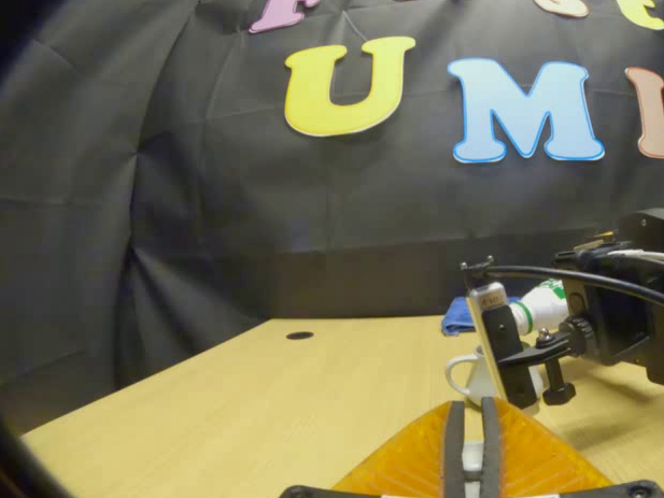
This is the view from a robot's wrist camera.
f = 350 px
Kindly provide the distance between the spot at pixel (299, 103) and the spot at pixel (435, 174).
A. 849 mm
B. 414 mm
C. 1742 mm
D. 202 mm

B

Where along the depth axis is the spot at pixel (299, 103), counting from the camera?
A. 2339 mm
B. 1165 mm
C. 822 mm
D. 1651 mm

C

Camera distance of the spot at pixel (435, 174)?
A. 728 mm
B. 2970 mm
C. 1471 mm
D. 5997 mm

A

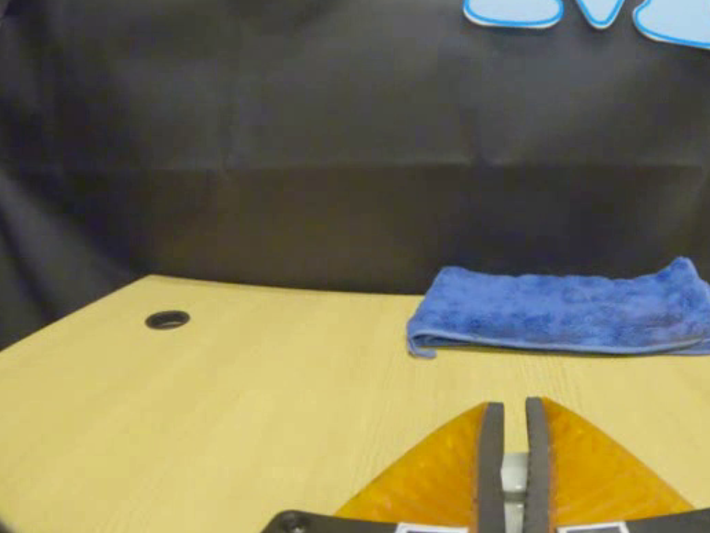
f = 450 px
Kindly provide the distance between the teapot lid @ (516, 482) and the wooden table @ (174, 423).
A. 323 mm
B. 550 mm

A

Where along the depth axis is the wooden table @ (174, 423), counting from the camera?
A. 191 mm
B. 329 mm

B

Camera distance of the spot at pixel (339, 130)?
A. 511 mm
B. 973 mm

A

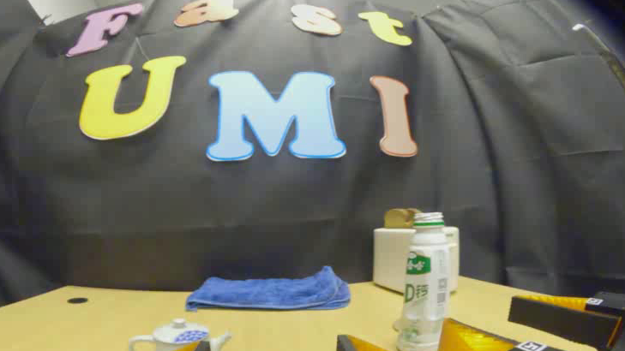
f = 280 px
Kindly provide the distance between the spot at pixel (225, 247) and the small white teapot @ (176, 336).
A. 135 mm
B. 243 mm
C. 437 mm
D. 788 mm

C

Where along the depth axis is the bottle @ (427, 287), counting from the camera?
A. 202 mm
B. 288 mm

B

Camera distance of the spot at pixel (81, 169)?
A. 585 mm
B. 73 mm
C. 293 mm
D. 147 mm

A

